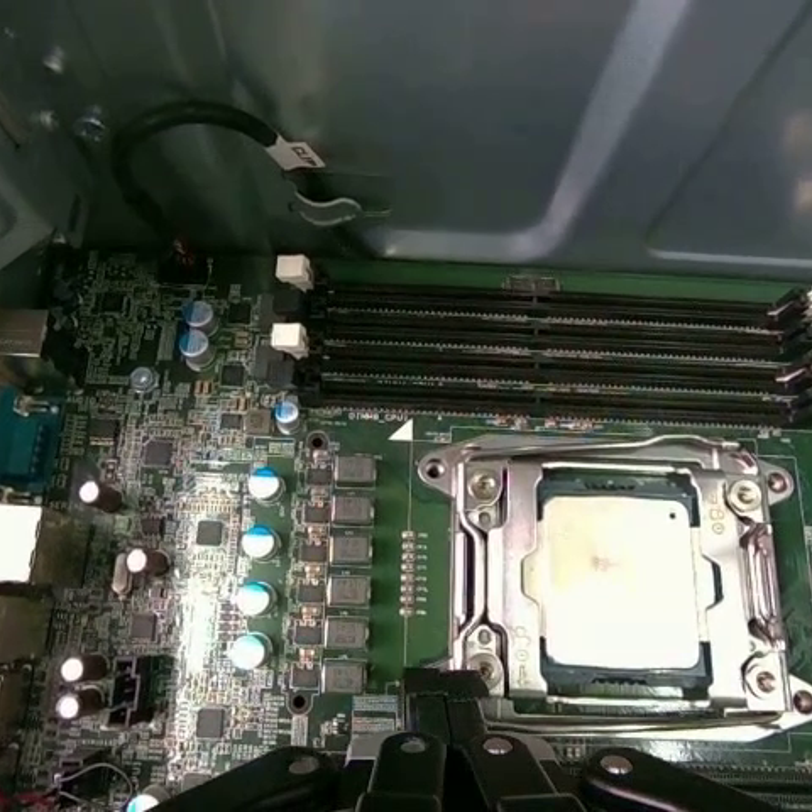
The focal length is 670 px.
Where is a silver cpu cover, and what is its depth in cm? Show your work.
Position in the image: (616, 613)
Edges: (454, 587), (777, 587)
Size in the image = 777 - 454 = 323 px
Actual size ≈ 8.2 cm
Depth = focal length × actual size / size in the image = 670 × 8.2 / 323 = 17.0 cm
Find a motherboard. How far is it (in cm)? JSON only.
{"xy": [274, 565], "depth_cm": 17.3}
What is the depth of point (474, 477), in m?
0.18
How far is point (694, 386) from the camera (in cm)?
18.8
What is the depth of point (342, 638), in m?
0.16
